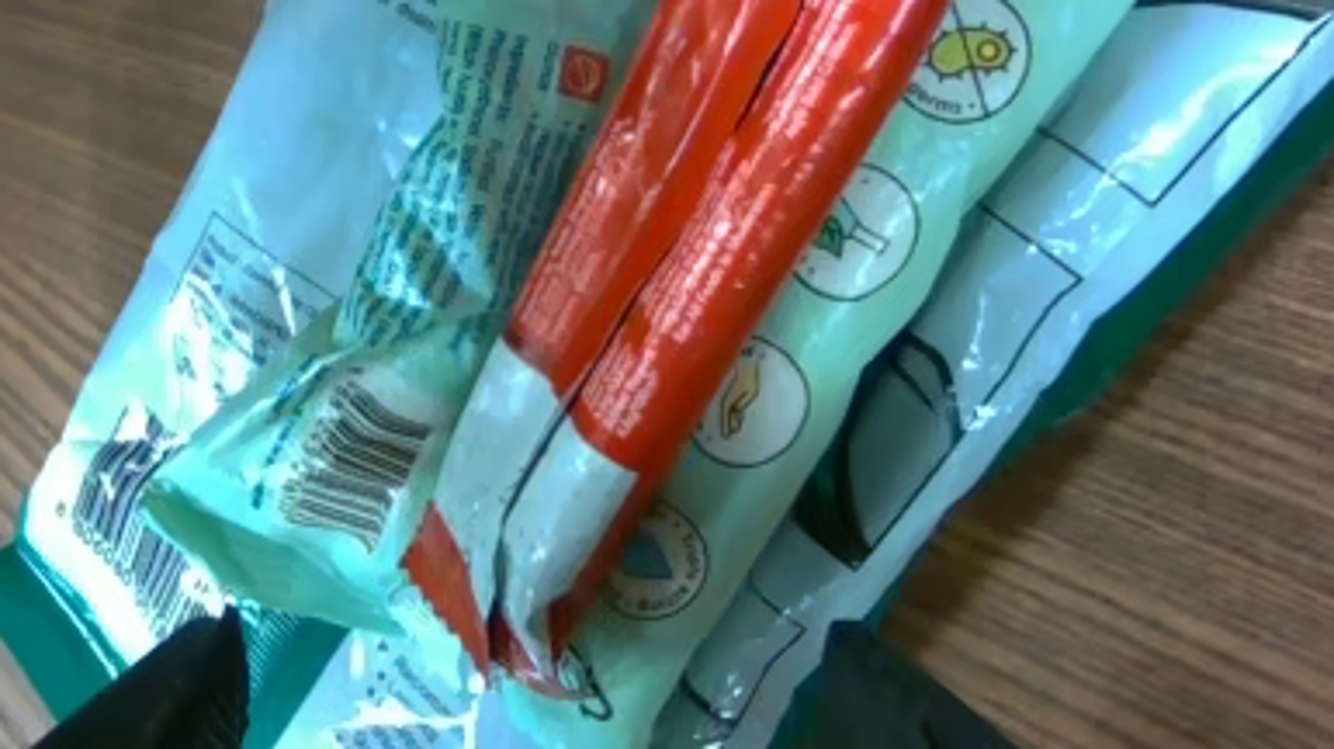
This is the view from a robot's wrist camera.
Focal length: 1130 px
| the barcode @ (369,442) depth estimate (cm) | 13.2 |
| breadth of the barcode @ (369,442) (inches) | 0.5 |
